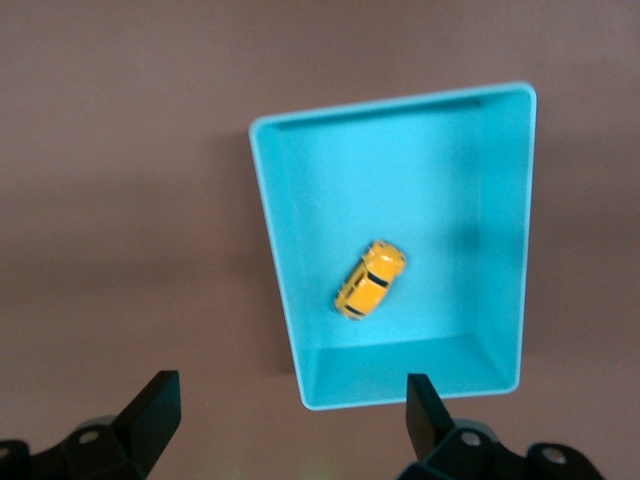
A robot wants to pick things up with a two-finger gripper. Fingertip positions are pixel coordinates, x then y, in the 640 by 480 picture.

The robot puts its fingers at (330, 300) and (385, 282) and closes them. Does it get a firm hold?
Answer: No

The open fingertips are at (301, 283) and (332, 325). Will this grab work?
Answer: No

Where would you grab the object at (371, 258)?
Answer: [[335, 274], [383, 302]]

